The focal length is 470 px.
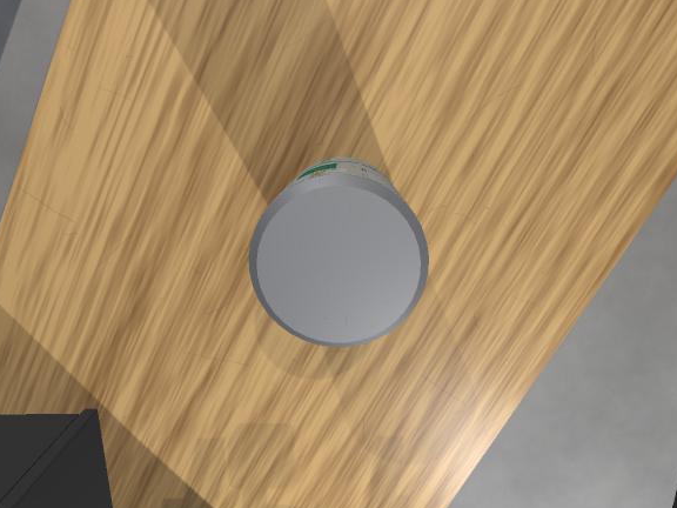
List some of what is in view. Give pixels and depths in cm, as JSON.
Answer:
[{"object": "can", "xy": [339, 255], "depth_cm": 18.9}]

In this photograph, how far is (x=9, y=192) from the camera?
0.971 ft

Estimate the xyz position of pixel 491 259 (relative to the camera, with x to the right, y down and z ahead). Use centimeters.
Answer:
(9.9, 0.3, 30.1)

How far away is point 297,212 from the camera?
0.184 meters

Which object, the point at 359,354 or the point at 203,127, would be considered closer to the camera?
the point at 203,127

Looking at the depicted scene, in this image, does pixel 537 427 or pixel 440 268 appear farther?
pixel 537 427

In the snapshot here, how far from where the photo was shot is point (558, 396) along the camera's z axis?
32.7 centimetres

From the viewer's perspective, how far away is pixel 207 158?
11.35 inches

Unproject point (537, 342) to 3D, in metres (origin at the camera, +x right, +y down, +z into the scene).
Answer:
(0.135, 0.060, 0.316)

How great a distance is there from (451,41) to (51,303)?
300 mm

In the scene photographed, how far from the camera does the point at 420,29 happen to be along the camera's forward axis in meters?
0.267

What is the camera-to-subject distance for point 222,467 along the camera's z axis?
0.346 meters

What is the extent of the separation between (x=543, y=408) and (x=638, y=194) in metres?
0.158

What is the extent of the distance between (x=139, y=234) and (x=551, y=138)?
261mm

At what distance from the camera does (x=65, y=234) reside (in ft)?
0.992

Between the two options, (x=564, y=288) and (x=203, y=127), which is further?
(x=564, y=288)

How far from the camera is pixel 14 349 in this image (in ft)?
1.063

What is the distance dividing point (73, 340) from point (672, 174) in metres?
0.400
